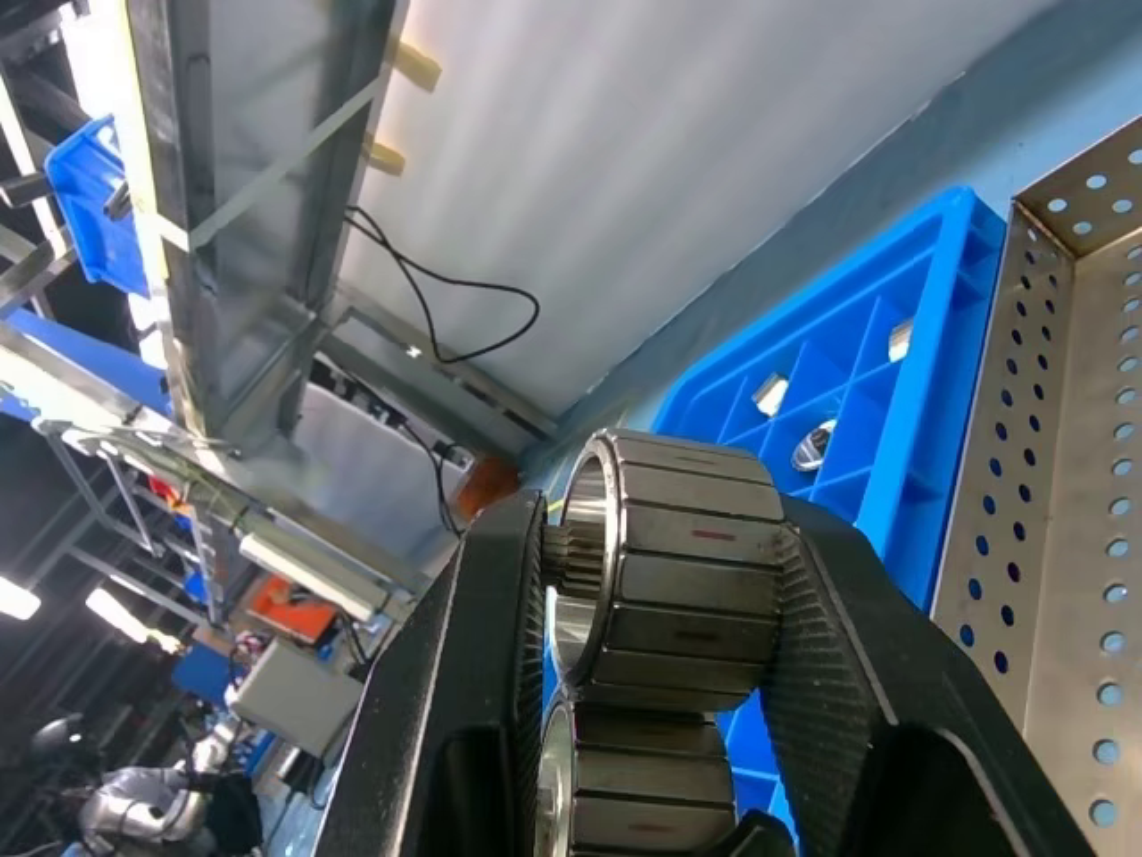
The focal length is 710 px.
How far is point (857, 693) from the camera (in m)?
0.06
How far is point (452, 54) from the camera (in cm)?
66.7
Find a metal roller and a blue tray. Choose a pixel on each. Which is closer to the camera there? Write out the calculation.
Metal roller: at (668, 549), depth ~ 8.2 cm
Blue tray: at (885, 477), depth ~ 23.3 cm
Depths: 8.2 < 23.3
Closer to the camera: metal roller
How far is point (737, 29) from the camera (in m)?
0.55
